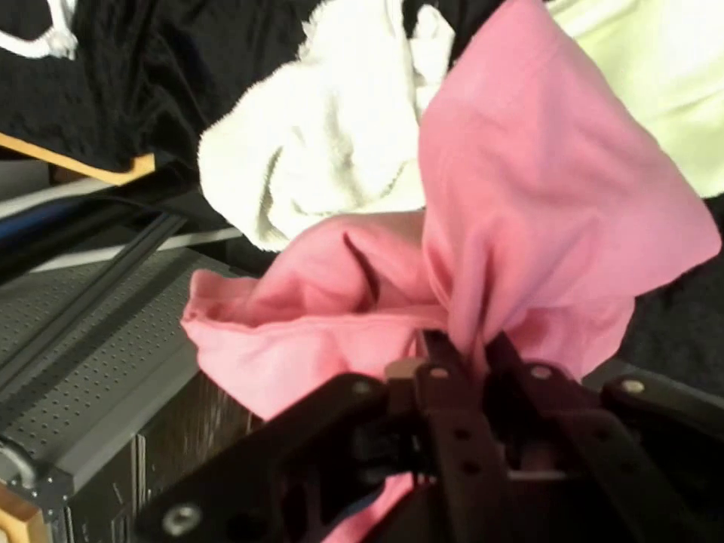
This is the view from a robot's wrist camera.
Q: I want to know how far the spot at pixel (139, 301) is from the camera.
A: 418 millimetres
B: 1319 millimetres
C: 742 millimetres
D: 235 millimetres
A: B
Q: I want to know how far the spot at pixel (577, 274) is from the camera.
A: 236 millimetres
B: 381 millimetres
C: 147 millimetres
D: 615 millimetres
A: C
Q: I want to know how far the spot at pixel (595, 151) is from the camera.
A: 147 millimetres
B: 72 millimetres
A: A
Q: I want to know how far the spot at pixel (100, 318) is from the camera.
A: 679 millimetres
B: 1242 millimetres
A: B
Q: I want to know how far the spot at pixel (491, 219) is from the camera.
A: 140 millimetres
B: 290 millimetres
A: A
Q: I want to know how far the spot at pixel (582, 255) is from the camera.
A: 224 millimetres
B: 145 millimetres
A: B
